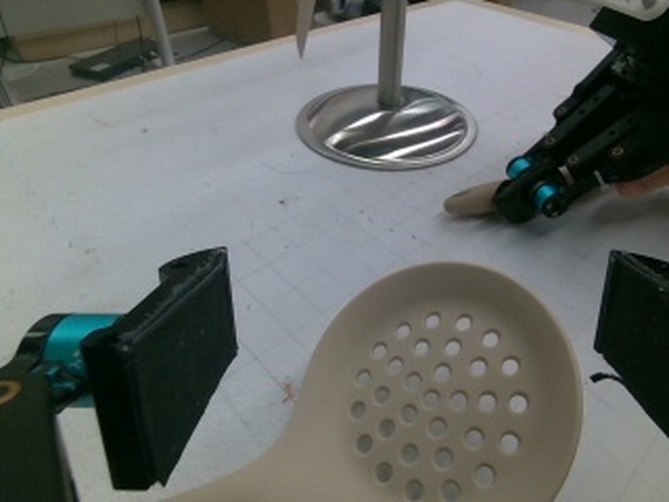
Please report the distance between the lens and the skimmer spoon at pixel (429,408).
164 millimeters.
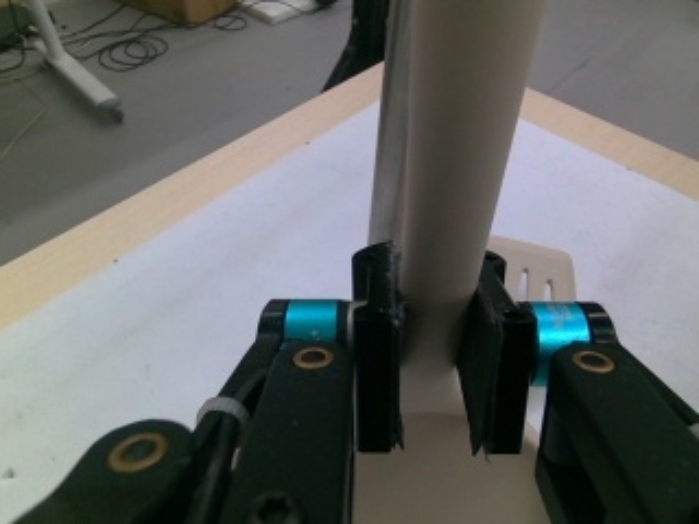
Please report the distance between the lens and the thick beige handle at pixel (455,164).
66 millimeters.
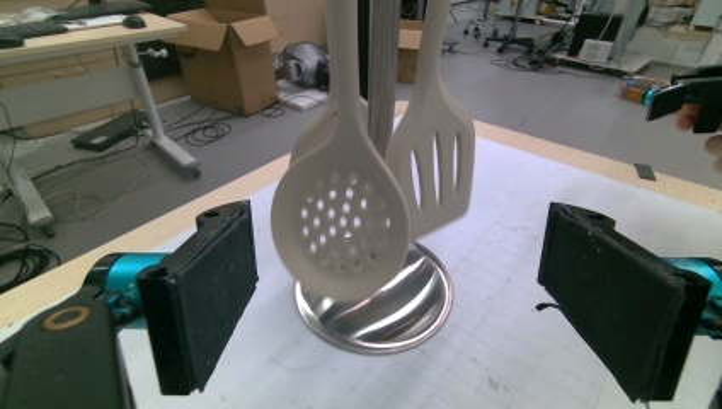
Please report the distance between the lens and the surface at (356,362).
290 millimeters.
